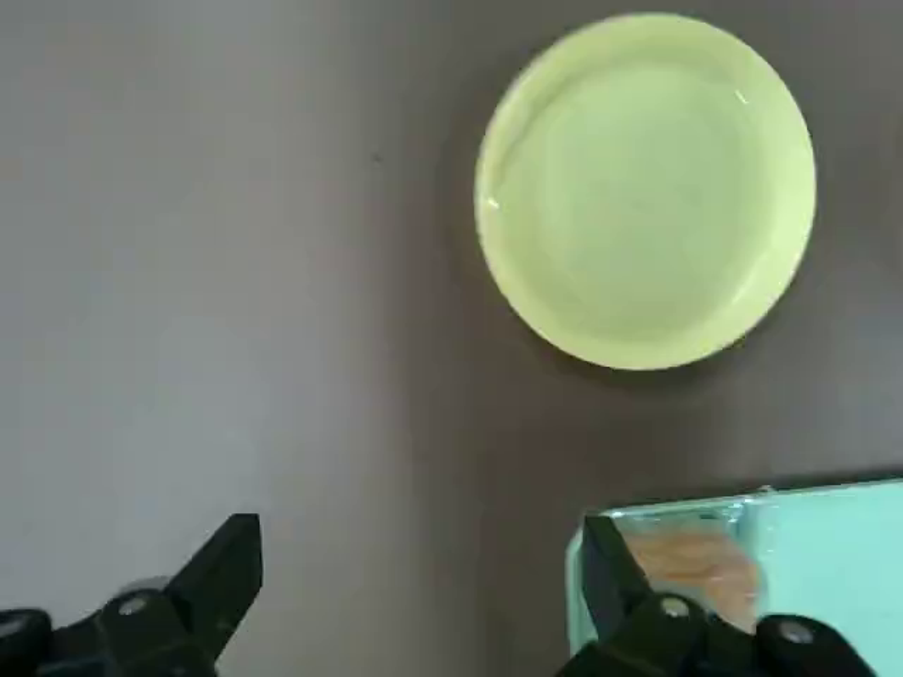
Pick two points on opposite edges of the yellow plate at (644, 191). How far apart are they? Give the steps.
True size ~ 18.8 cm
Edges: (476, 191), (814, 191)
Size in pixels = 814 - 476 = 338 px
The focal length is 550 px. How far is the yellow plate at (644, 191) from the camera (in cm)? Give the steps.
Distance = focal length * true size / size in pixels = 550 * 18.8 / 338 = 30.6 cm
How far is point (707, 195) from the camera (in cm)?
30.9
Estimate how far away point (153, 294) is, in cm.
30.2
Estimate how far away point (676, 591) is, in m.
0.298
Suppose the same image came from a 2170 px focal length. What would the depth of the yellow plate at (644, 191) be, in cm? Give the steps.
Distance = focal length * true size / size in pixels = 2170 * 18.8 / 338 = 120.7 cm
